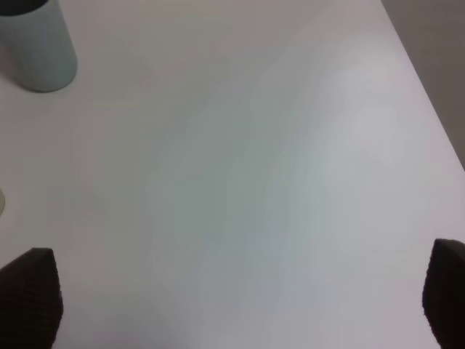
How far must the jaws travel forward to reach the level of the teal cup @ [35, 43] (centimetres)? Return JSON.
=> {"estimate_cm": 33}
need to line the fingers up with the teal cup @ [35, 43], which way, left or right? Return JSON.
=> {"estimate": "left"}
